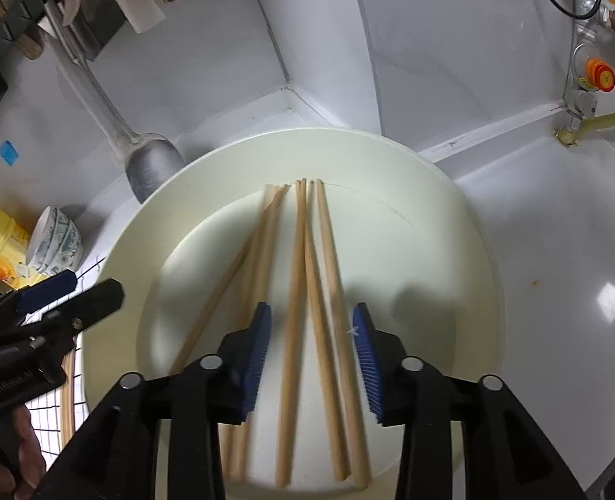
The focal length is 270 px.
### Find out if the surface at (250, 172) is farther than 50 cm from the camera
No.

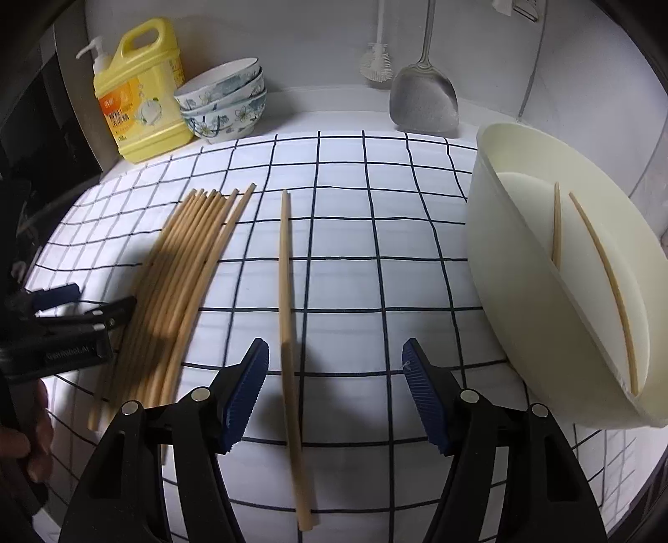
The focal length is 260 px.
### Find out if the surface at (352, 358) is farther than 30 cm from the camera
No.

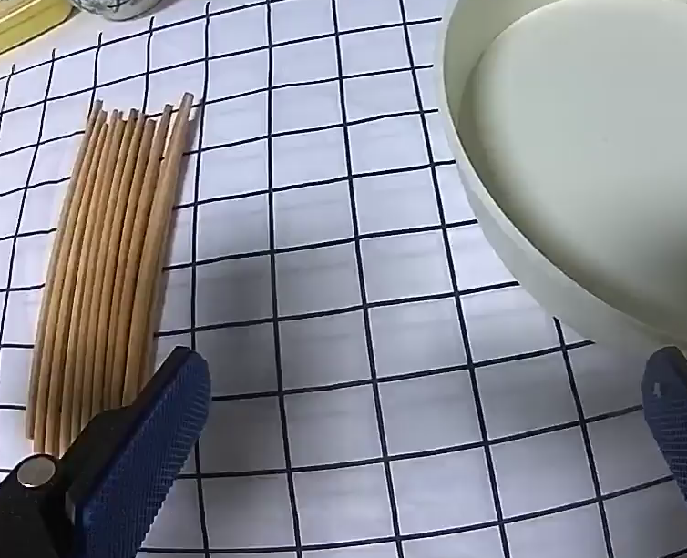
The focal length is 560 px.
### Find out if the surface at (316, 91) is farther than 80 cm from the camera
No.

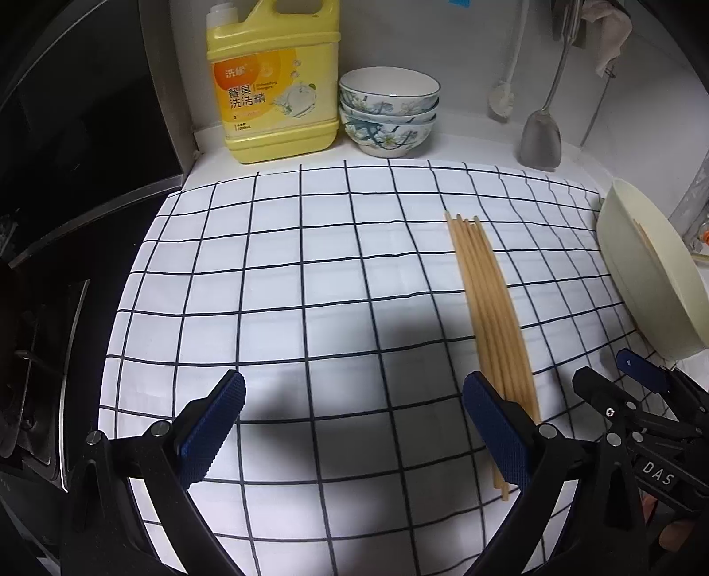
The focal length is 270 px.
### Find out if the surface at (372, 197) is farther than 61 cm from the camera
No.

